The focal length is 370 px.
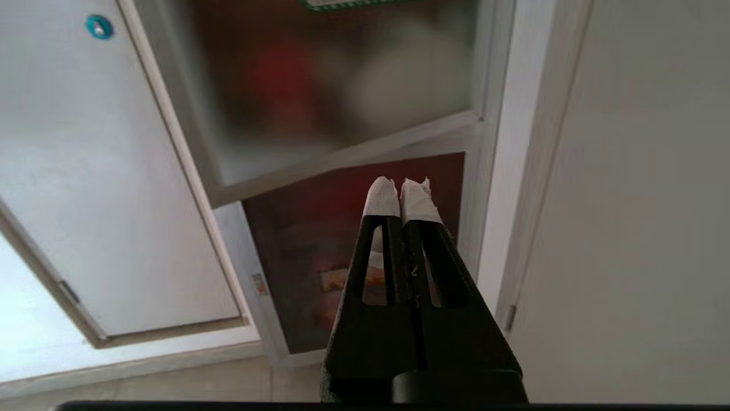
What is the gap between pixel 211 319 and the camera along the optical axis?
1413 millimetres

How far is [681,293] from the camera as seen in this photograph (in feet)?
1.60

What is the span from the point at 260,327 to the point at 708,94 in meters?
1.14

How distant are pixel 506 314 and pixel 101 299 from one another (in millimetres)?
1324

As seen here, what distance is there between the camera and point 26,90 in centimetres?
88.7

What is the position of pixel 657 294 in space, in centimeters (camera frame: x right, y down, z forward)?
(41.5, 12.6, 52.5)

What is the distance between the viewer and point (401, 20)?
64.6 cm

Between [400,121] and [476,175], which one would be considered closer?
[400,121]

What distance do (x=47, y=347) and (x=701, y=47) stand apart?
74.92 inches

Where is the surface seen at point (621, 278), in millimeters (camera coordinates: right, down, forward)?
(407, 116, 586)

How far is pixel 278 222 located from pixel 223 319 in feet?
2.29

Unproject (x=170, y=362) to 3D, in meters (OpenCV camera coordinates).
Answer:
(-0.774, 0.615, 1.452)

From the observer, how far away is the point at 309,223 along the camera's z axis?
958 mm

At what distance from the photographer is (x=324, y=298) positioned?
112.2 centimetres

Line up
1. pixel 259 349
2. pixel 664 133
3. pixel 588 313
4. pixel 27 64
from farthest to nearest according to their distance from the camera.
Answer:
pixel 259 349 > pixel 27 64 > pixel 588 313 > pixel 664 133

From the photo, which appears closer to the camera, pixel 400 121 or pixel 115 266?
pixel 400 121

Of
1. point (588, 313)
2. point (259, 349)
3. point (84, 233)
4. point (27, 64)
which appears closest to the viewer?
point (588, 313)

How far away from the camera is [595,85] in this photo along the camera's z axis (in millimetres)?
580

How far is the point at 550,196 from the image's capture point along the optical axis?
2.466 ft

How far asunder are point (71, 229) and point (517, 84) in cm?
128.5

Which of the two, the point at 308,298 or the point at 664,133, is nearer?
the point at 664,133

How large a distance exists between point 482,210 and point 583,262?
1.180 feet

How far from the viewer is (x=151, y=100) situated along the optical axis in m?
0.94
